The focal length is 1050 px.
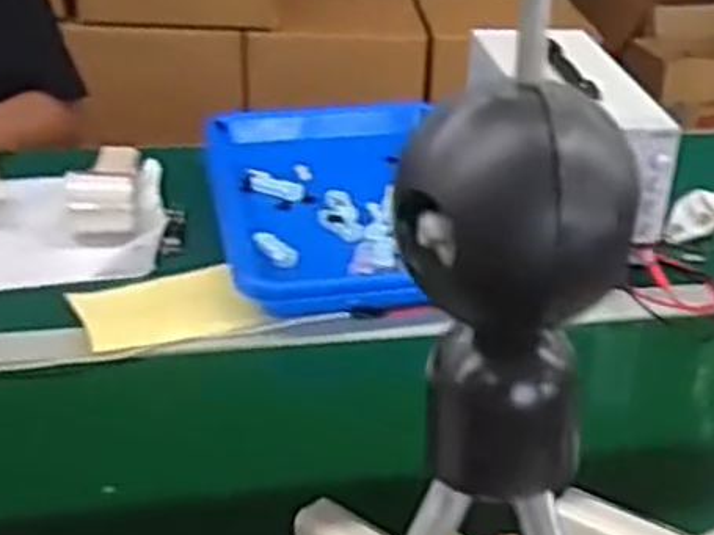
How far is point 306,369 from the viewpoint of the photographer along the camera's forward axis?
0.78 m

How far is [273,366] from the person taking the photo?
768 millimetres

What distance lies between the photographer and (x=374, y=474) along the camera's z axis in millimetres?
867

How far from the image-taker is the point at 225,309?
873 millimetres

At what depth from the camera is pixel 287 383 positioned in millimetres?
775
